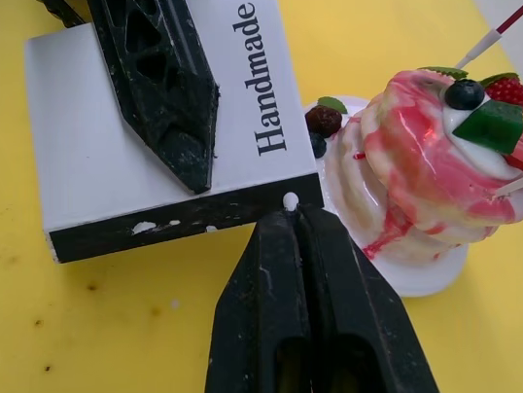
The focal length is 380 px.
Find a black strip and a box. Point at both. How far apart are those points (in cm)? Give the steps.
Black strip: at (234, 208), depth ≈ 11.1 cm
Box: at (111, 198), depth ≈ 10.9 cm
Offset across the image ≈ 3.6 cm
Depth offset = 11.1 - 10.9 = 0.2 cm
Distance = √(offset across the image² + depth offset²) = √(3.6² + 0.2²) = 3.6 cm
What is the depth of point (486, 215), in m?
0.15
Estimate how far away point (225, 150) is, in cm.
11.0
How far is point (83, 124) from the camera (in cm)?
11.3
